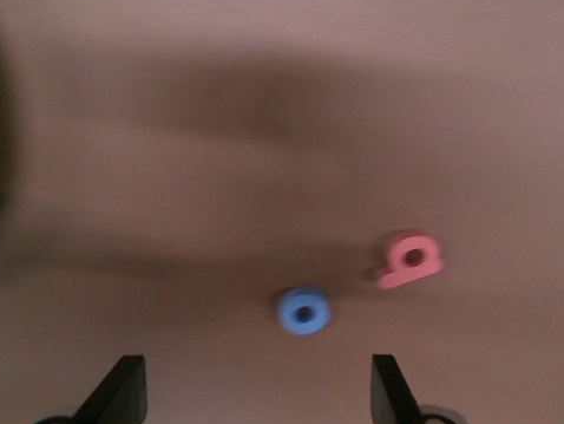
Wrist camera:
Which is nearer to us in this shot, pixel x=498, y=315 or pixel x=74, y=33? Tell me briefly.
Pixel x=74, y=33 is nearer the lens.

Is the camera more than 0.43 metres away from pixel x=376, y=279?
no

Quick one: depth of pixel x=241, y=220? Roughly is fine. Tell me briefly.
It's roughly 0.22 metres from the lens.

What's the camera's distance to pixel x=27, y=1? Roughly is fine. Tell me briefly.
Its depth is about 0.18 metres.

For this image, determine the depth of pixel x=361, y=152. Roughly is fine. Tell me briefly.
Its depth is about 0.21 metres.

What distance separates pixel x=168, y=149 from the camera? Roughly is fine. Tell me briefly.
Looks like 0.21 metres.

